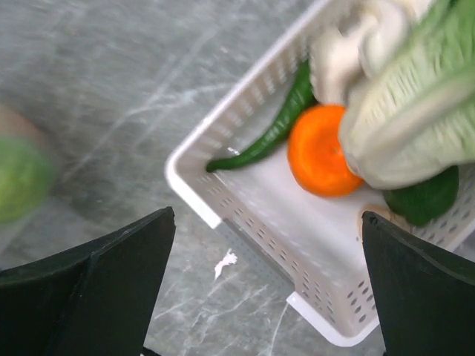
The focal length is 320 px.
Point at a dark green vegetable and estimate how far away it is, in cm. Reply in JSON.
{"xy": [421, 200], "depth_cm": 27.1}
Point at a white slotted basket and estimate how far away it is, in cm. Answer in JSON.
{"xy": [291, 229], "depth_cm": 33.3}
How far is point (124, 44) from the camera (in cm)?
34.2
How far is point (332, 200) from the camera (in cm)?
33.0
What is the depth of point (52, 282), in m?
0.070
